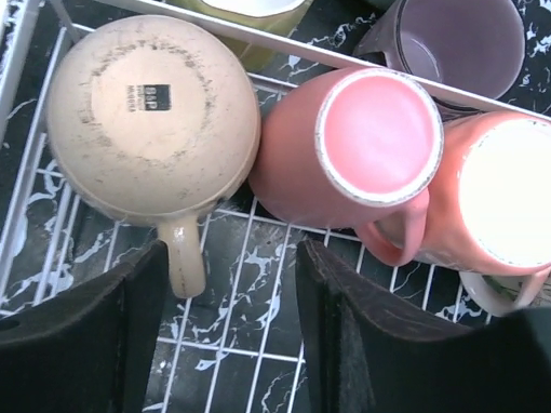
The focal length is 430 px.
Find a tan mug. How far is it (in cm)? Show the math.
Pixel: (152, 115)
Opposite edges: (78, 43), (226, 197)
Size in the image = √((226 - 78)² + (197 - 43)²) = 214 px
Actual size ≈ 9.0 cm
Distance from the camera = focal length · actual size / size in the image = 430 · 9.0 / 214 = 18.1 cm
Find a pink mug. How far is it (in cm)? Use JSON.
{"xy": [363, 147], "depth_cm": 17.7}
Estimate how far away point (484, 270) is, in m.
0.205
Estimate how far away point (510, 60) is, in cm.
26.3
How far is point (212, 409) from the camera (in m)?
0.303
